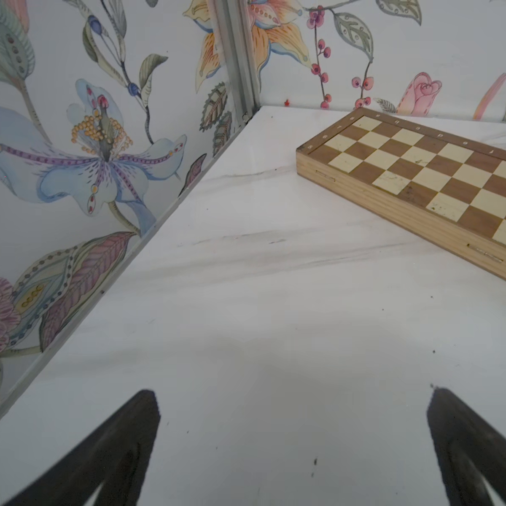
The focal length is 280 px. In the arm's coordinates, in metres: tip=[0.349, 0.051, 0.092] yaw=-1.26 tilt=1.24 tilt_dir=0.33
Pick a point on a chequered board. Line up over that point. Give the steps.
Chequered board: at (499, 197)
Spot straight below the gripper: (306, 458)
Error right in the picture: about 0.165 m
Error up in the picture: about 0.158 m
Picture right, in the arm's axes = (cos(yaw), sin(yaw)) = (cos(-1.26), sin(-1.26)) = (0.306, -0.952)
Picture up, in the arm's axes = (-sin(yaw), cos(yaw)) = (0.952, 0.306)
Move = error right * picture right + error up * picture up = 0.165 * (0.306, -0.952) + 0.158 * (0.952, 0.306) = (0.201, -0.109) m
Target = tip + move = (0.349, 0.051) + (0.201, -0.109) = (0.550, -0.058) m
Length of the move = sqrt(0.201^2 + (-0.109)^2) = 0.229 m
Lined up before moving (within 0.02 m)? 0.229 >= 0.02, so no
